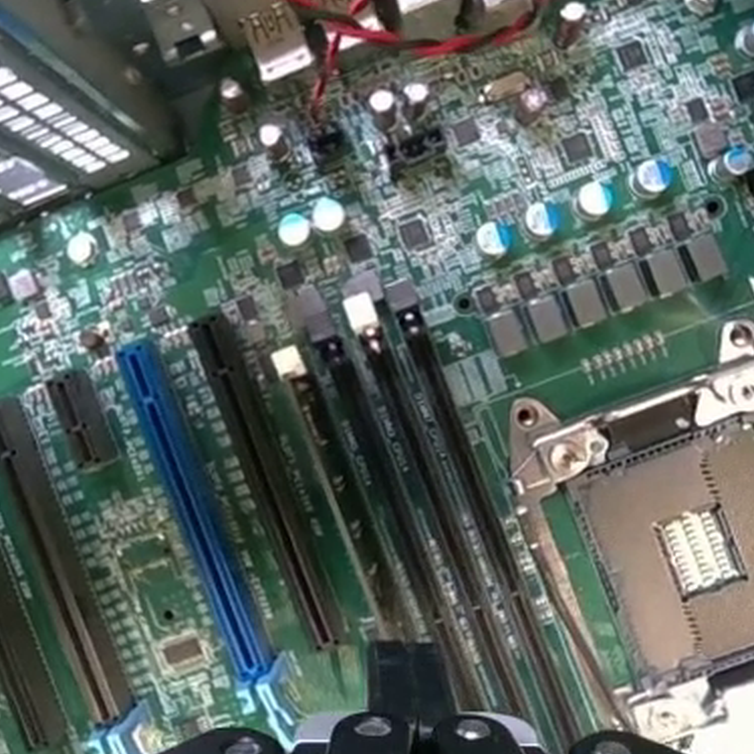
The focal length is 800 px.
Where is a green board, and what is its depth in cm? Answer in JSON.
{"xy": [184, 234], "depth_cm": 21.0}
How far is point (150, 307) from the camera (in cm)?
21.1
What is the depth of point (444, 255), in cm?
20.4
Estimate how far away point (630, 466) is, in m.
0.20
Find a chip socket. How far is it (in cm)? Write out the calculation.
Location: (690, 527)
Endpoints: (659, 443), (742, 662)
Apparent span = sqrt((742 - 659)^2 + (662 - 443)^2) = 234 px
Physical span ≈ 5.9 cm
Depth = focal length * physical span / apparent span = 800 * 5.9 / 234 = 20.2 cm
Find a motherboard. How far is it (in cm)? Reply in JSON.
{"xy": [398, 365], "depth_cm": 20.4}
